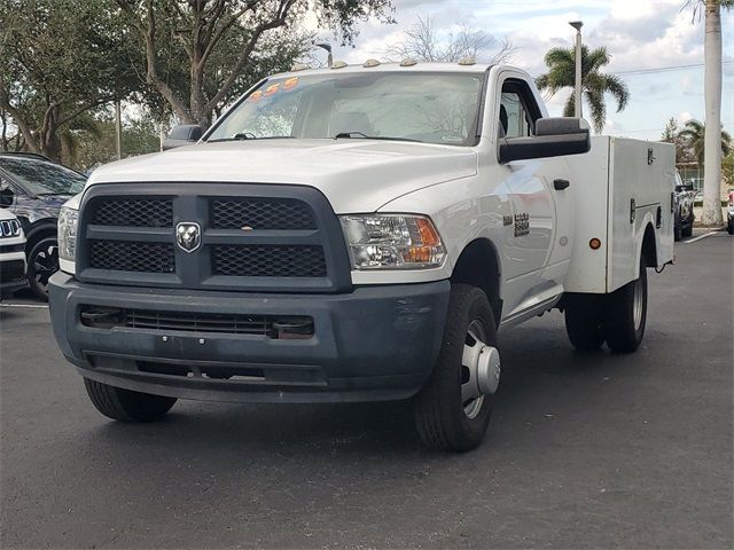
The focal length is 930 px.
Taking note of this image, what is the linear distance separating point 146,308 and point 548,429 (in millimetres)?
2319

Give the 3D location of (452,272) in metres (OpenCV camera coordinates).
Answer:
(0.40, -0.01, 4.36)

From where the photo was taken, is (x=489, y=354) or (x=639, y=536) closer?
(x=639, y=536)

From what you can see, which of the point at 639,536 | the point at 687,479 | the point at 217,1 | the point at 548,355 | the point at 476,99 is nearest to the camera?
the point at 639,536

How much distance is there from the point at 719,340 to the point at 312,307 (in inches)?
201

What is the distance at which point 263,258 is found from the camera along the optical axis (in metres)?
4.05

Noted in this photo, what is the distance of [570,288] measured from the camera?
6.36 metres

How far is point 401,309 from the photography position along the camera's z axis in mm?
3961

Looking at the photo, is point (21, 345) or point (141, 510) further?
point (21, 345)

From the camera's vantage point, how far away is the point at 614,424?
5.21 metres

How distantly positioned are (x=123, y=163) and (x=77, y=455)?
4.91ft

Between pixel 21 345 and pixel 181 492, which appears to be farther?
pixel 21 345

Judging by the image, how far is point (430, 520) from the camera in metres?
3.76

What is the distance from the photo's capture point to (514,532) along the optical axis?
3641mm

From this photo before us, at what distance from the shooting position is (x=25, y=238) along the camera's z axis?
9922 mm

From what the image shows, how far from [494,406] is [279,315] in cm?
214

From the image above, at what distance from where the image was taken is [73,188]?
37.4 ft

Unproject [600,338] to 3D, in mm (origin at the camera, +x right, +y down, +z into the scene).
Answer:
(1831, 499, 7289)

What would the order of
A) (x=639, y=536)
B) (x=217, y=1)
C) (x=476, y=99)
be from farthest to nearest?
1. (x=217, y=1)
2. (x=476, y=99)
3. (x=639, y=536)

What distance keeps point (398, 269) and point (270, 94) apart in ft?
8.11

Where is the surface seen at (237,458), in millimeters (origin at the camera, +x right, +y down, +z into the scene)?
(-639, 912, 4602)

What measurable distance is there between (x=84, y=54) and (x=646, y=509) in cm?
2358

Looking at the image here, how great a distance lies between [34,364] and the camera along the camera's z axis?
277 inches
